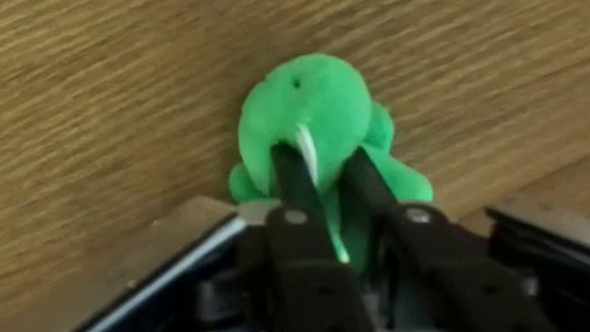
(1) Along the viewing direction, how far away is the green toy located at column 310, row 94 in mm? Digits only.
Solution: 167
(2) Which is at less depth: the spot at pixel column 384, row 246 or the spot at pixel column 208, row 94?
Solution: spot at pixel column 384, row 246
(3) What's the as-the-crow-flies distance from the green toy located at column 310, row 94 to the spot at pixel column 252, row 191 in mm? Digits only.
Solution: 33
(4) How far off is the spot at pixel column 411, row 55 from whoever took this picture in mm? Digits only.
Solution: 191
(5) For this image, determine the depth of the spot at pixel column 31, row 219. [mm] Digits only.
Solution: 189
